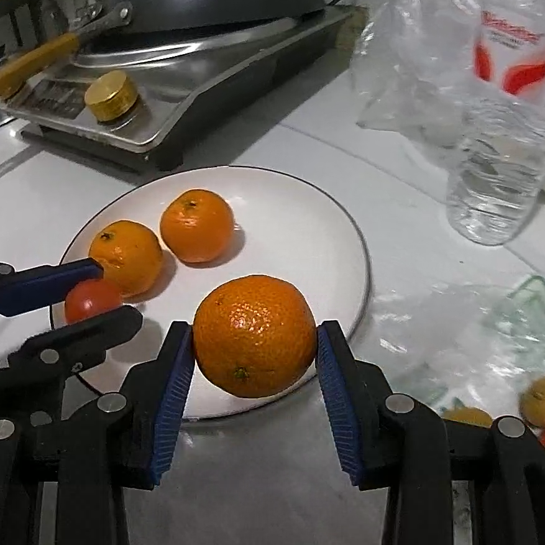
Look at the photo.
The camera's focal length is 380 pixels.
[request] From this photo, how wide is the big orange seen at (253, 327)? Reply in plain English.
[reply] 36 millimetres wide.
[request] Using depth, how far is the big orange seen at (253, 327) from the white plate seen at (295, 234)? Reply in plain English.
[reply] Straight line: 136 millimetres.
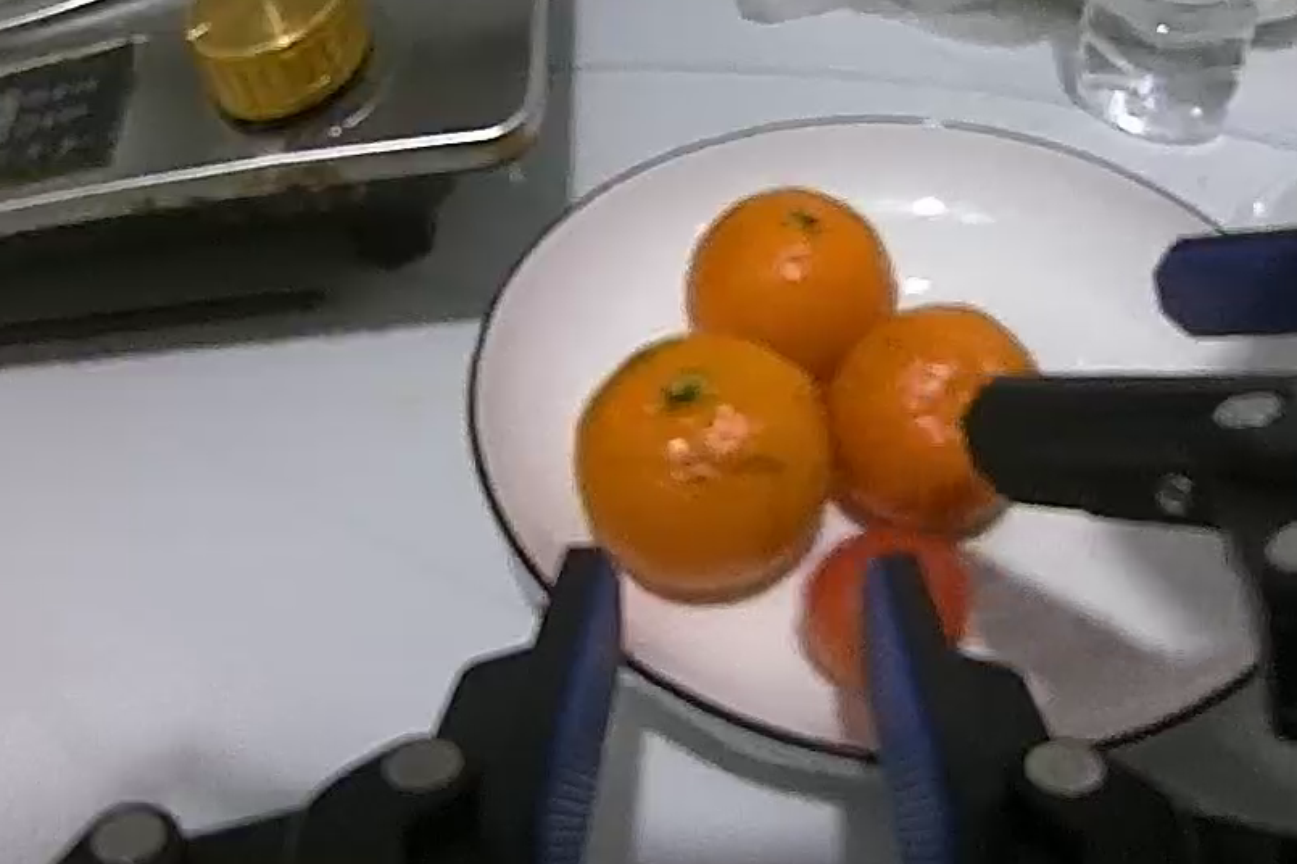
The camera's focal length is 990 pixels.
[request] From this photo, how wide is the orange seen at (706, 439)? Reply in plain English.
[reply] 42 millimetres wide.
[request] Using depth, how far is the white plate seen at (1127, 629) from the small red tomato seen at (832, 606)? Reply in plain English.
[reply] Straight line: 58 millimetres.
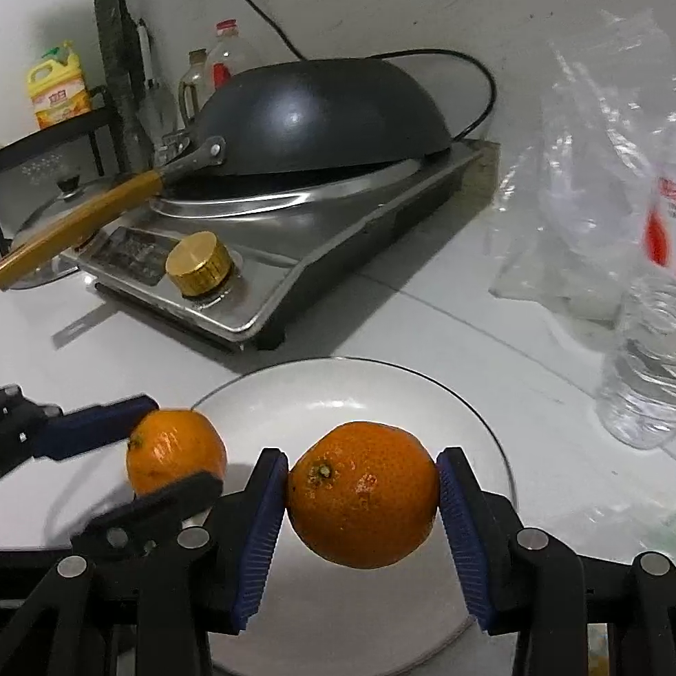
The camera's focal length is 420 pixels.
[request] Using depth, how far is the big orange seen at (365, 491) from the white plate seen at (330, 628)? Reply in plain English.
[reply] Straight line: 94 millimetres.
